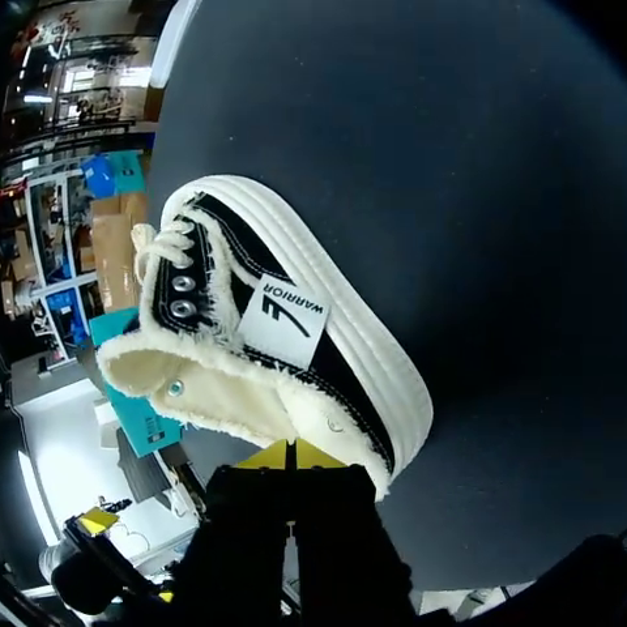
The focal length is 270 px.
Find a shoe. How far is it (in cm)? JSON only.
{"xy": [269, 332], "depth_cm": 11.8}
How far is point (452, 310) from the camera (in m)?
0.107
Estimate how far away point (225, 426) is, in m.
0.160
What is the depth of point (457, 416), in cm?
11.6
